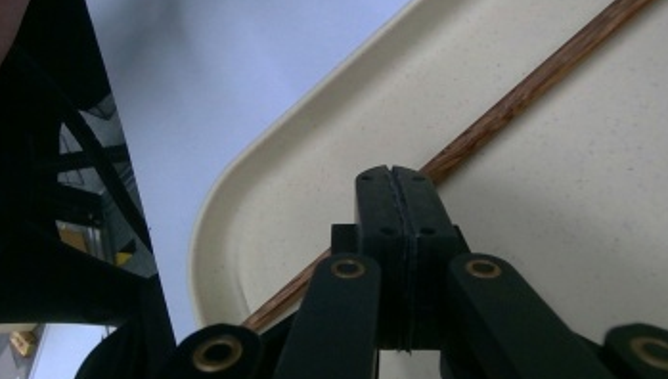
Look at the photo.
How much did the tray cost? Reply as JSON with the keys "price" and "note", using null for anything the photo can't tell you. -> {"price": null, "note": "The photo doesn't show what the tray cost."}
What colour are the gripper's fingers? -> Black, with brass-coloured rings
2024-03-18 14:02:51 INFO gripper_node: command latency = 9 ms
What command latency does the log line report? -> The log line reports a command latency of 9 ms.
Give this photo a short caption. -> Gripper over a thin stick on a tray
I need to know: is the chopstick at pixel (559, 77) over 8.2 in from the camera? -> nope
